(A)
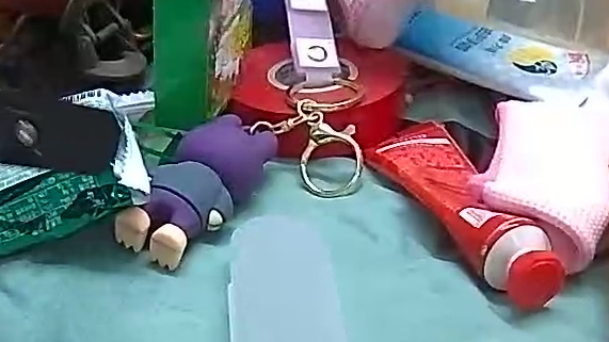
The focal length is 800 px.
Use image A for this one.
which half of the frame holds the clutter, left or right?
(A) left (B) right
(A)
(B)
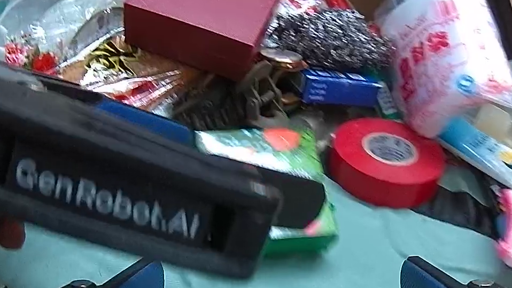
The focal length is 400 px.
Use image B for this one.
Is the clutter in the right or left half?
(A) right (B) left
(A)
